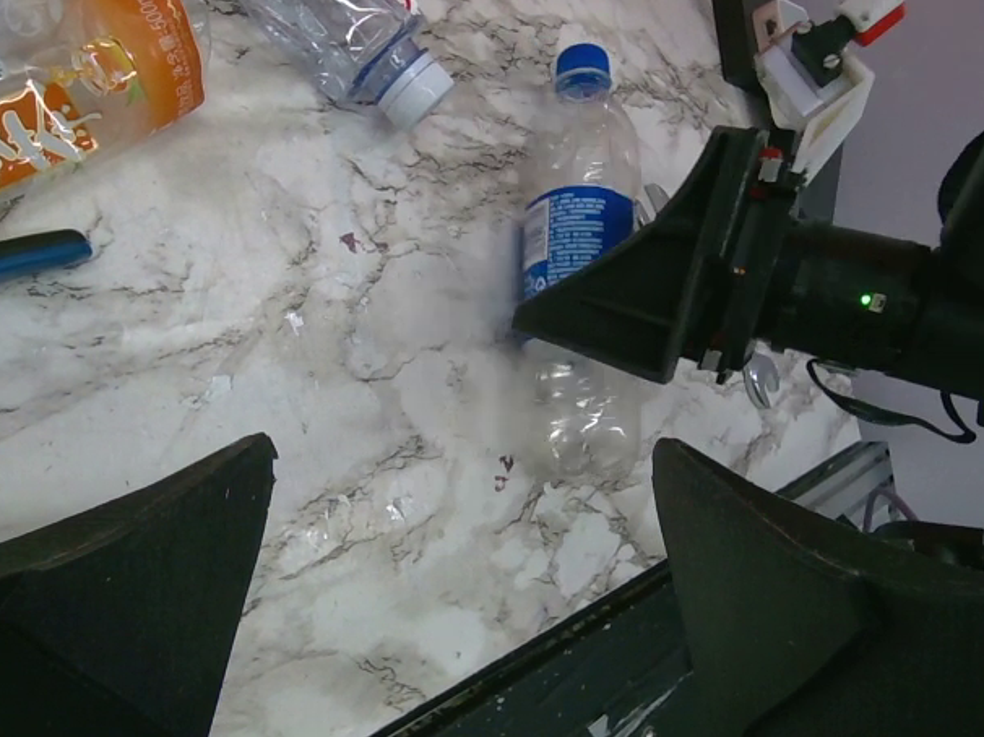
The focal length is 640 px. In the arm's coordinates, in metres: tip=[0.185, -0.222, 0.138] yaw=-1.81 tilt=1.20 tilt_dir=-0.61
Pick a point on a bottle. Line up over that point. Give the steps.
Bottle: pixel (335, 23)
Going straight down, the gripper lands at: (247, 466)
Gap right in the picture: about 0.018 m
Gap up in the picture: about 0.192 m
Picture right, in the arm's axes = (cos(yaw), sin(yaw)) = (cos(-1.81), sin(-1.81)) = (-0.237, -0.972)
Picture up, in the arm's axes = (-sin(yaw), cos(yaw)) = (0.972, -0.237)
Move = gap right * picture right + gap up * picture up = 0.018 * (-0.237, -0.972) + 0.192 * (0.972, -0.237) = (0.182, -0.063) m
New position = tip + move = (0.185, -0.222) + (0.182, -0.063) = (0.367, -0.285) m
Length of the move = sqrt(0.182^2 + (-0.063)^2) = 0.193 m
Lined up already (within 0.02 m)? 0.193 >= 0.02, so no
